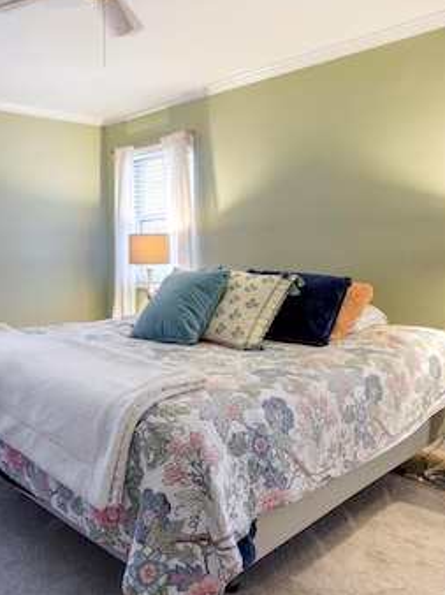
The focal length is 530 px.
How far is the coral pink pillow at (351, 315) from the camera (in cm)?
296.3
